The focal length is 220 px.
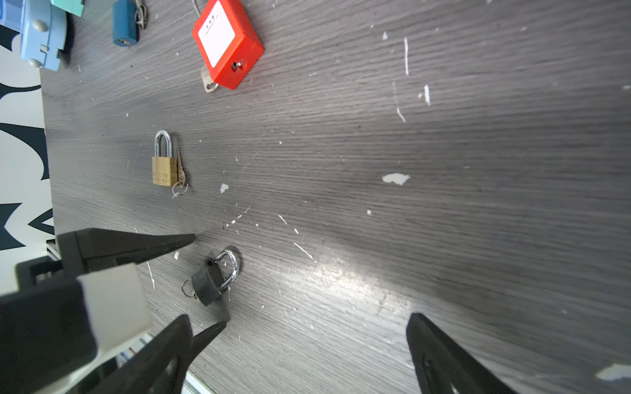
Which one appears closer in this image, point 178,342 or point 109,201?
point 178,342

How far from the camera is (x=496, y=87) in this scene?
9.4cm

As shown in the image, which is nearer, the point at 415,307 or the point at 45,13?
the point at 415,307

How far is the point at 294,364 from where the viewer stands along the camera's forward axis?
162mm

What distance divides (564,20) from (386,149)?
74mm

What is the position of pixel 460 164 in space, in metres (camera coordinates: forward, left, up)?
(0.102, -0.073, 0.015)

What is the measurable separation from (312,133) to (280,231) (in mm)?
68

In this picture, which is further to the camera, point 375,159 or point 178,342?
point 375,159

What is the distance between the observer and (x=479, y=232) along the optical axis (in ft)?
0.328

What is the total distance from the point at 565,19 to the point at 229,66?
0.165m

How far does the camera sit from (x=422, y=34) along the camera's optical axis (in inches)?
4.17

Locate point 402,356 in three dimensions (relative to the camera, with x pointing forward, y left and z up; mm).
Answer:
(122, -55, -81)

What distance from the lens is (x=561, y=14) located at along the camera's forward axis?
83 mm

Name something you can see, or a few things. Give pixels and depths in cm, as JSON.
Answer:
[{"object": "black padlock", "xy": [206, 281], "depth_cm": 19.0}]

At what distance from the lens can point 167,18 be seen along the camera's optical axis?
213mm

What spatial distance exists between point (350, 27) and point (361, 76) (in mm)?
27

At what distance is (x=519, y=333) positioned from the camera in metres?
0.095

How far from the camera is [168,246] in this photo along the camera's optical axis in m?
0.192
